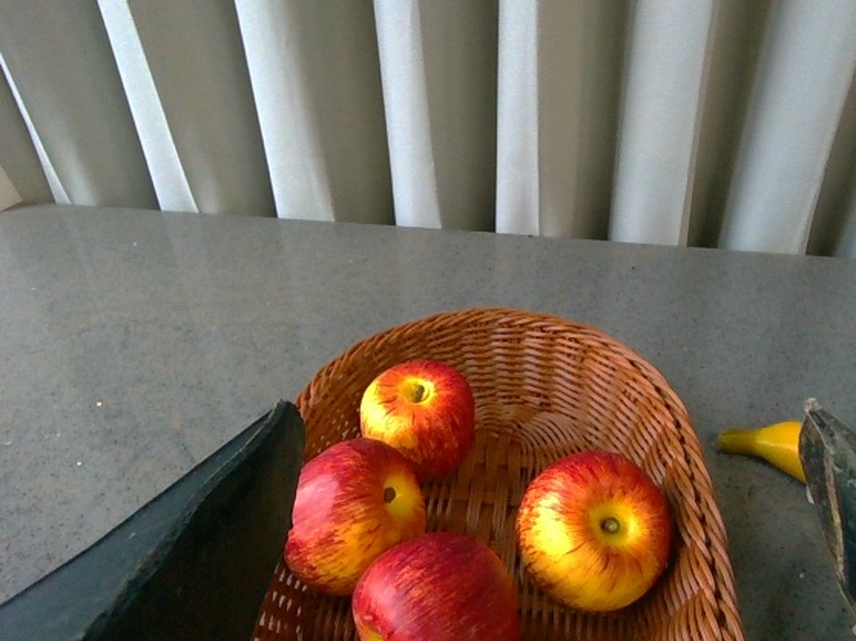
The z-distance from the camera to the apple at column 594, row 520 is 28.4 centimetres.
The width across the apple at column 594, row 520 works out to 7.3 centimetres.
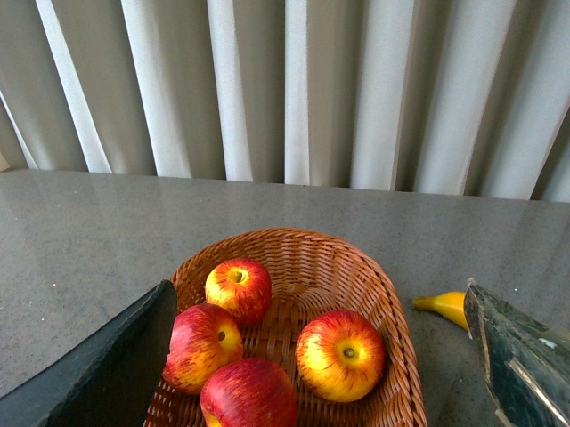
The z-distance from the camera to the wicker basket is 43.0 centimetres.
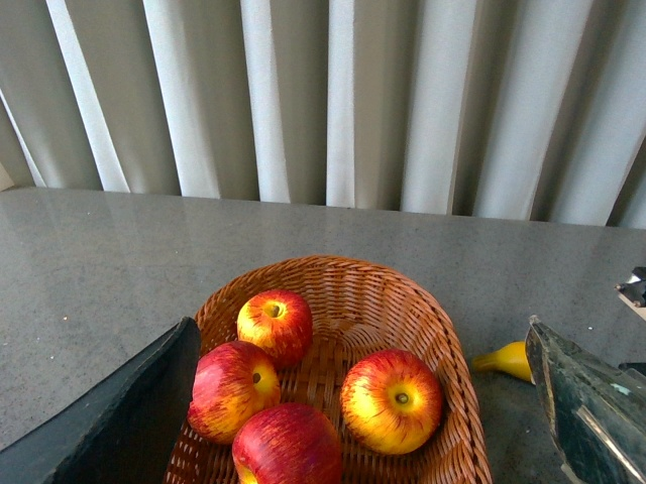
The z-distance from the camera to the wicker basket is 42.9 centimetres.
